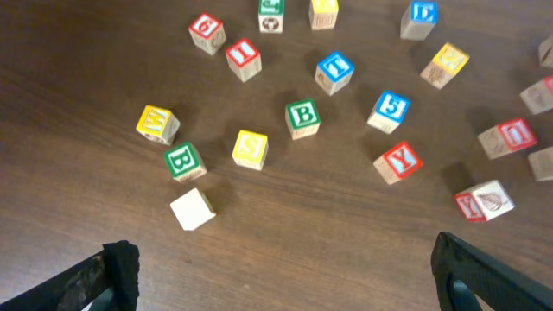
**Of the point at (x=395, y=225) and the point at (x=129, y=41), which sits deeper in the scene?**
the point at (x=129, y=41)

**the point at (x=56, y=28) further than 0.2 m from cam
Yes or no?**
yes

**camera to the point at (x=351, y=211) distance pls
(in metres)**
around 0.296 m

**Distance of the point at (x=293, y=65) from the lens? (in metres)**
around 0.349 m

**Are the camera and the point at (x=442, y=80) separated by more than 0.2 m? Yes or no?**
yes

**The point at (x=348, y=41) is how far from the camera? (in metres)**
around 0.357 m

